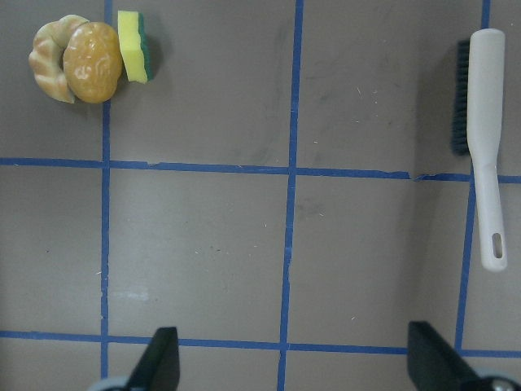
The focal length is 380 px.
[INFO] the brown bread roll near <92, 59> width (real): 0.06 m
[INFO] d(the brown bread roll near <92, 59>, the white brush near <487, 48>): 0.45 m
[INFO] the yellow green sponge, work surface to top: 0.05 m
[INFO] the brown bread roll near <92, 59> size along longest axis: 0.09 m
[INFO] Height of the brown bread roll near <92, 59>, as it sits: 0.05 m
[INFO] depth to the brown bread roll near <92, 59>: 0.44 m
